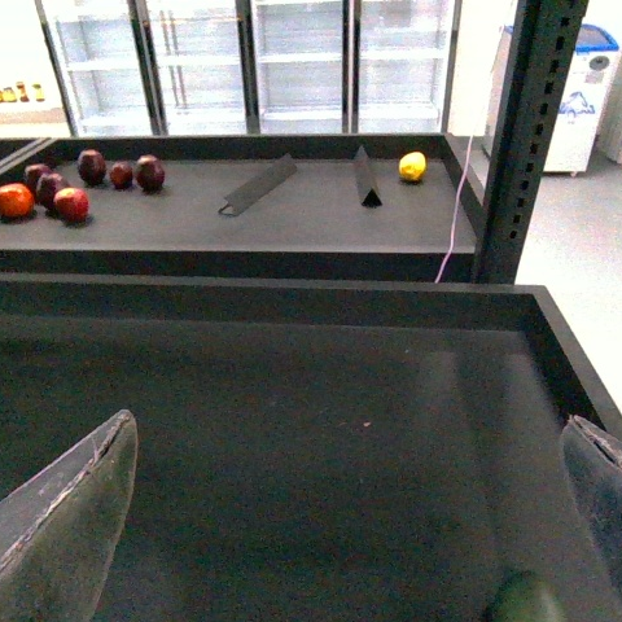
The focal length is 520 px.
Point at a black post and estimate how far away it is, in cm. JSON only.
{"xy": [546, 29], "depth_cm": 59.6}
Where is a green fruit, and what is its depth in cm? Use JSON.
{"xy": [526, 599], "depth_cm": 41.9}
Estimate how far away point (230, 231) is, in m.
1.098
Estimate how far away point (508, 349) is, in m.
0.766
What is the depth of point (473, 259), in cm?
83.1
